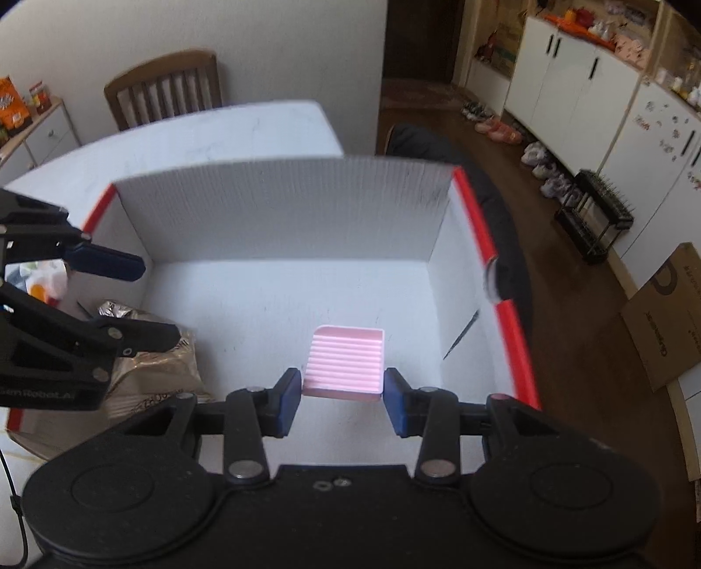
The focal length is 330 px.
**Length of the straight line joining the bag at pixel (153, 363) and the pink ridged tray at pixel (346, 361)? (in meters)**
0.13 meters

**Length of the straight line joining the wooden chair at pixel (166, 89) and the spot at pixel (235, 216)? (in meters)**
1.12 meters

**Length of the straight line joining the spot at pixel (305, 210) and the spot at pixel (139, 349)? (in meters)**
0.17 meters

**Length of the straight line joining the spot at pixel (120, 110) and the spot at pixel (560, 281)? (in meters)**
1.96 meters

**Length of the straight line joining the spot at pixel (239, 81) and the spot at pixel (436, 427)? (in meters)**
1.28 meters

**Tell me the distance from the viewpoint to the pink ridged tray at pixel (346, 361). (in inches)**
6 inches

